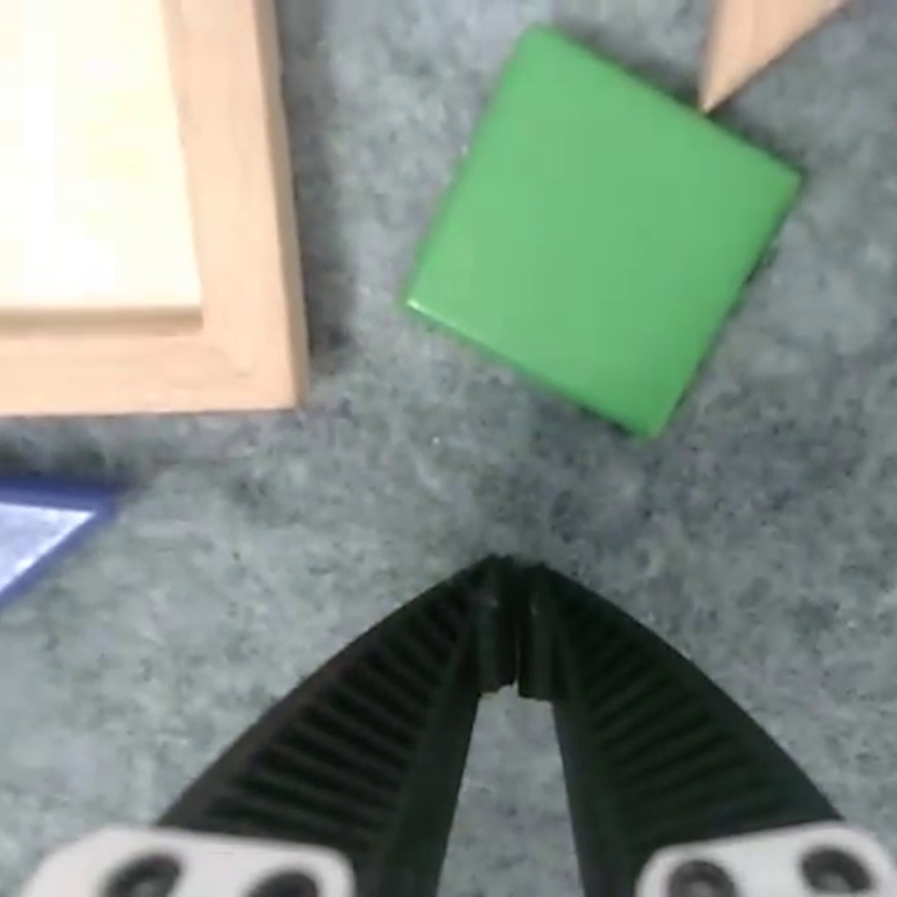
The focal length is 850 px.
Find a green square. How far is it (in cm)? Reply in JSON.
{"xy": [598, 223], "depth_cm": 9.6}
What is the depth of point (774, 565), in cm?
11.7
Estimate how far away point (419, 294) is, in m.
0.098
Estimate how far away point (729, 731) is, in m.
0.088
